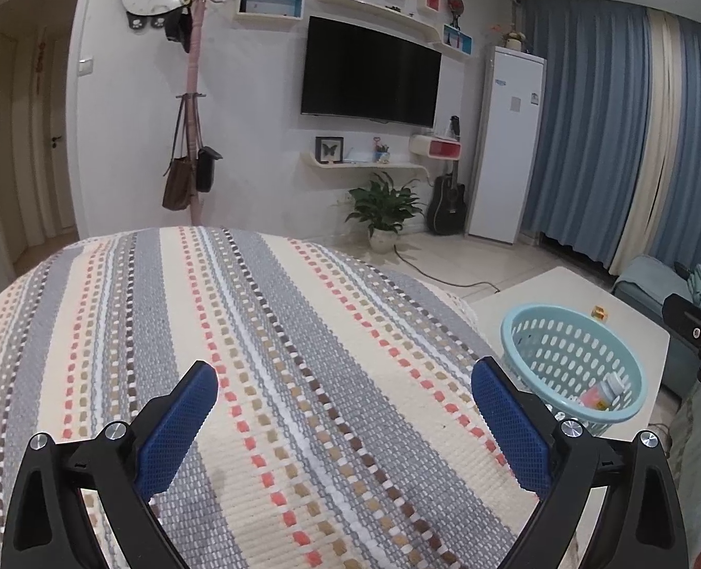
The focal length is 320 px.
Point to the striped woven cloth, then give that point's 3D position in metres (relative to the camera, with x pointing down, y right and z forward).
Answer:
(242,346), at (0.047, -0.081, 0.228)

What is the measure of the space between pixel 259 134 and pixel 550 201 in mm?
2439

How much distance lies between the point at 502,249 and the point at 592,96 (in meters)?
1.638

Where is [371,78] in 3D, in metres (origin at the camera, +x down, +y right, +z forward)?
(-1.291, 0.136, 1.698)

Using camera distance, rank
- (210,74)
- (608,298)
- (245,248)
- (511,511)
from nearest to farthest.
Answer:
1. (511,511)
2. (245,248)
3. (608,298)
4. (210,74)

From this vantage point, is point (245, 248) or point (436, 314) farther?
point (245, 248)

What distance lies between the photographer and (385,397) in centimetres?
20.4

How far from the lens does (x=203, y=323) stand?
242 mm

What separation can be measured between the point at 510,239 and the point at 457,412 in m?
2.725

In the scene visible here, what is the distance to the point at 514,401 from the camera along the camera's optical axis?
0.082 metres

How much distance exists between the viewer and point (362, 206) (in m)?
2.002

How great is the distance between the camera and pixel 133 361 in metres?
0.193

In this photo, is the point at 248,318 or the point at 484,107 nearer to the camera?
the point at 248,318

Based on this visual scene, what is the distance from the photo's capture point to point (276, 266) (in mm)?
326

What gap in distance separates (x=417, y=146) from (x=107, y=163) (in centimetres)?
202.8

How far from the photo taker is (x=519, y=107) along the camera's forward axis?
2004 millimetres

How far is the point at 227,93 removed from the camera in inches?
54.74

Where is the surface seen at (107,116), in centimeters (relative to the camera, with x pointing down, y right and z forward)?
(-84.4, -123.2, 109.3)
